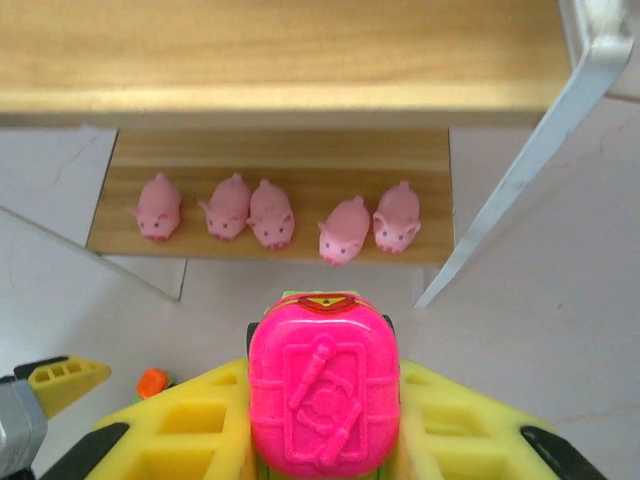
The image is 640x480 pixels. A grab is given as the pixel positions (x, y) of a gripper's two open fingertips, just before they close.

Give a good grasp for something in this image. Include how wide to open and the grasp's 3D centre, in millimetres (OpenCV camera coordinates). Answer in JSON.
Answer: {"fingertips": [[156, 360], [165, 400]], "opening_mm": 44, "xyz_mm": [-170, 152, 422]}

